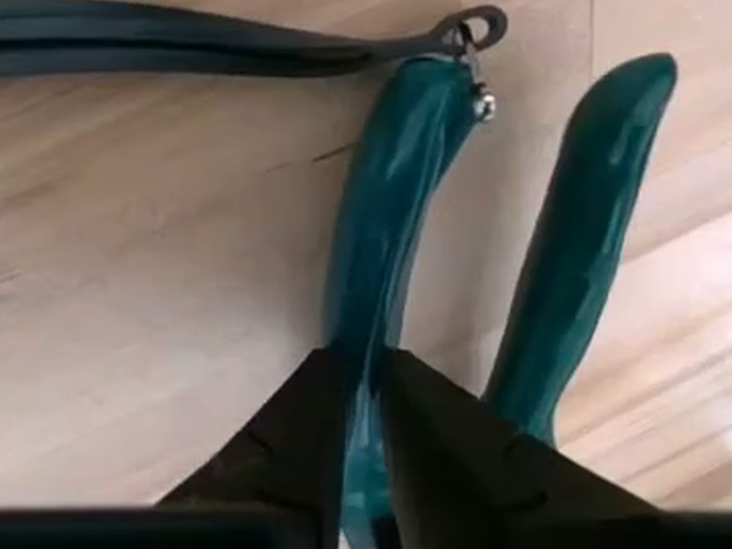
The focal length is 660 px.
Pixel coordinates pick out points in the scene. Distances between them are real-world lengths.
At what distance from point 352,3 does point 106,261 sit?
0.163 feet

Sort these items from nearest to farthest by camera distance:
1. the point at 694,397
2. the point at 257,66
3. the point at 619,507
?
the point at 619,507
the point at 257,66
the point at 694,397

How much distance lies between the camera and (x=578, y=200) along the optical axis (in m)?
0.10

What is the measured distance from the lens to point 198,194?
0.303 ft

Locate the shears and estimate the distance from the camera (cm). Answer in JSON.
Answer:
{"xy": [364, 377], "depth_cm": 10.9}

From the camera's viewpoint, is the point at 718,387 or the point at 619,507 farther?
the point at 718,387

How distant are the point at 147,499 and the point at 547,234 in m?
0.09

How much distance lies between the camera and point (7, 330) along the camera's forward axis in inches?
3.60

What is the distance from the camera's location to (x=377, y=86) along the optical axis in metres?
0.10

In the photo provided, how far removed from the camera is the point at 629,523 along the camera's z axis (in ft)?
0.13

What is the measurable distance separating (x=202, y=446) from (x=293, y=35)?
7.7 centimetres

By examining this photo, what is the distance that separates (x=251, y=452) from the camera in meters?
0.07

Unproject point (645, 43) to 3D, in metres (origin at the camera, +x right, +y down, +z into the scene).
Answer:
(0.046, -0.038, 0.112)

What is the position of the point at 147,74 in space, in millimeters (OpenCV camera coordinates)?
(-28, -25, 80)

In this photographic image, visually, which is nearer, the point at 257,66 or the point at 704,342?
the point at 257,66

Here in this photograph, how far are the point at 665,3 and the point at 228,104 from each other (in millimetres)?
73

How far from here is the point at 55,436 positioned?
0.11 meters

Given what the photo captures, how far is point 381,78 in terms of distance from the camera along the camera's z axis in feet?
0.31
